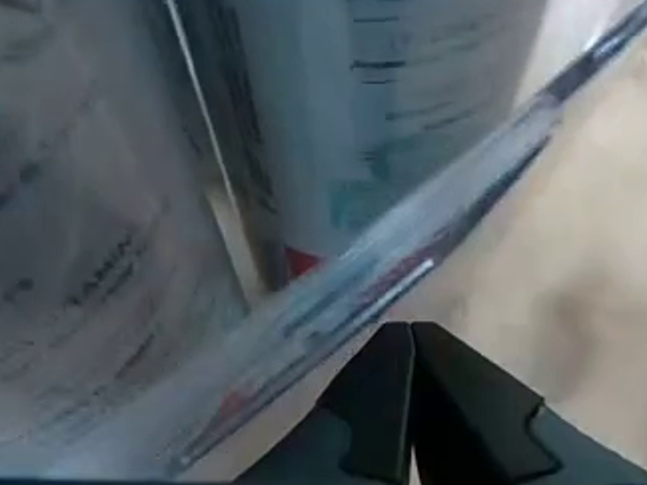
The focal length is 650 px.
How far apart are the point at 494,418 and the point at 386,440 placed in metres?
0.013

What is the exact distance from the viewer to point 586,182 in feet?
0.616

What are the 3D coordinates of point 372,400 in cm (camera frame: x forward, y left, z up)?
(7.5, -0.6, -1.8)

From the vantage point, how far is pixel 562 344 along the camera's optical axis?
165mm

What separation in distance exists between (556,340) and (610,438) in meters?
0.027

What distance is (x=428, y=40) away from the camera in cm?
8.7

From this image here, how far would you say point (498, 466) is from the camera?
0.201 ft

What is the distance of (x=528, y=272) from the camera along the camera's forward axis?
17.5 cm

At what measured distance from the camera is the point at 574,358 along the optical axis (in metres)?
0.163

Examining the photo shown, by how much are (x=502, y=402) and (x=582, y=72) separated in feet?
0.546

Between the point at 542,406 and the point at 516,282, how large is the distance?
10.4cm

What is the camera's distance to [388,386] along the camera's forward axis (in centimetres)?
7.9

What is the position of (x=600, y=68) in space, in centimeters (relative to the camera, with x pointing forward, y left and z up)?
(20.9, -9.2, 5.8)

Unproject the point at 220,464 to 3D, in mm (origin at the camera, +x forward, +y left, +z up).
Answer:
(155, 24, -53)

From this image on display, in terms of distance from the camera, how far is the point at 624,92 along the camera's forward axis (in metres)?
0.203

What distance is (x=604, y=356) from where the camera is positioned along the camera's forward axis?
0.535 feet

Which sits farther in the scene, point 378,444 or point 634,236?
point 634,236

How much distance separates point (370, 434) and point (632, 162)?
158 millimetres

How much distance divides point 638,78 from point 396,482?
7.55 inches
